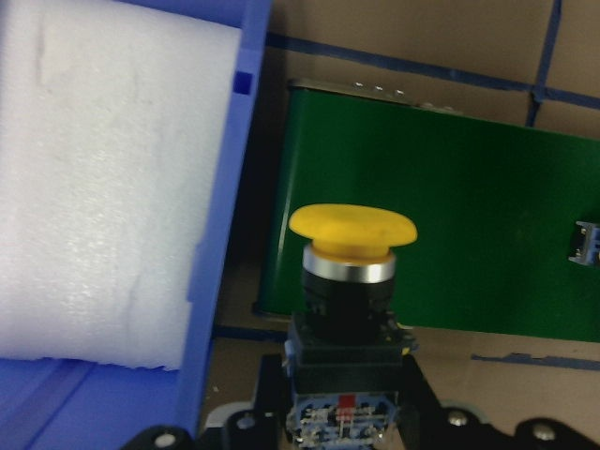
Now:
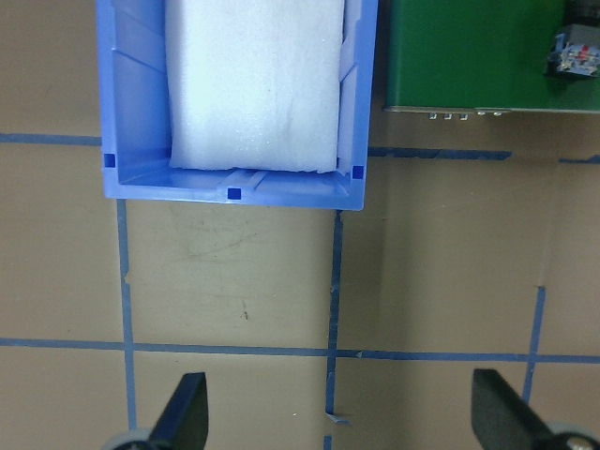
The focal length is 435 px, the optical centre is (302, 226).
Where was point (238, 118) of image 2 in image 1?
[56, 295]
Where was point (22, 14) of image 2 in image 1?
out of view
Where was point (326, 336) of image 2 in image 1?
out of view
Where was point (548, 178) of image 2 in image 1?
[456, 377]
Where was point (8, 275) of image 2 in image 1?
out of view
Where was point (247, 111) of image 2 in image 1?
[70, 287]
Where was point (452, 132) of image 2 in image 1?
hidden
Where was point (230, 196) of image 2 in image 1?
out of view
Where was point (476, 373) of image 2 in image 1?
on the gripper
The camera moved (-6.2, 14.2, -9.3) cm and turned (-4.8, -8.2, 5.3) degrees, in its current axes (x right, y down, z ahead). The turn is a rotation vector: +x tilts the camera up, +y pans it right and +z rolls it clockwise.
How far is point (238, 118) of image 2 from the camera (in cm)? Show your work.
In image 1: (56, 295)
Lens distortion: small
With the camera's turn undone = (56, 295) rotated by (4.8, 8.2, -5.3) degrees = (140, 273)
Shift in y = 273 − 118 = 155 px
Pixels from centre = 273 − 226 = 47 px
Depth = (focal length × move down − pixels from centre × move ahead) / shift = (435 × 14.2 − 47 × (-9.3)) / 155 = (6177 − (-437.1)) / 155 = 6614.1 / 155 = 42.7 cm
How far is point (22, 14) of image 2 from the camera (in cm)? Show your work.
In image 1: out of view, so can't triangulate
Depth by eye ≈ 43.6 cm
